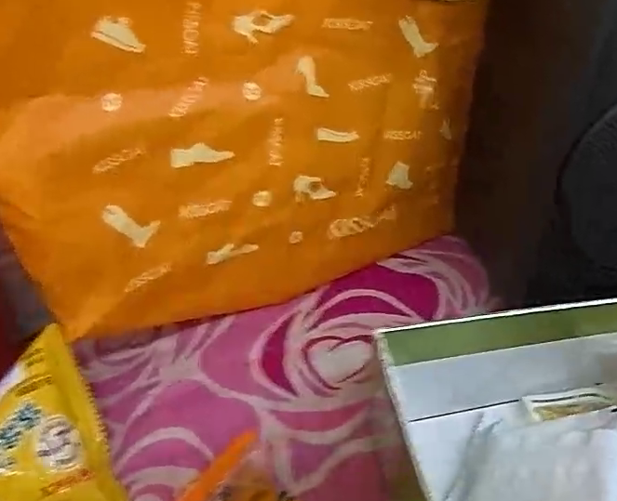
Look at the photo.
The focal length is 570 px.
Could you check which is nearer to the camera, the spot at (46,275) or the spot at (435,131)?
The spot at (46,275) is closest.
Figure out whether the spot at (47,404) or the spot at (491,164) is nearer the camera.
The spot at (47,404) is closer to the camera.
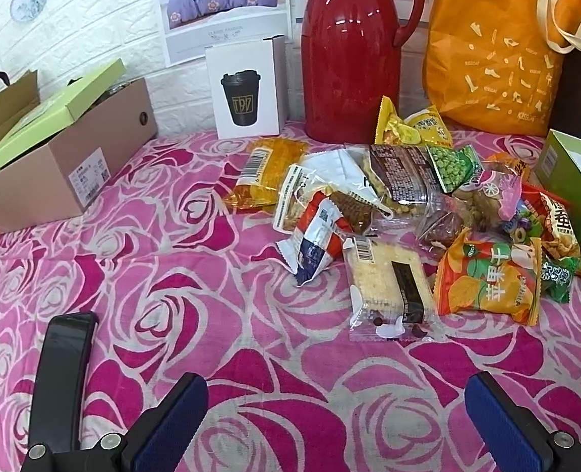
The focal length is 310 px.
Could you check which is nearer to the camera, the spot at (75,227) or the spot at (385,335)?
The spot at (385,335) is closest.
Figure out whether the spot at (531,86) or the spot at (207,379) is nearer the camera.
The spot at (207,379) is closer to the camera.
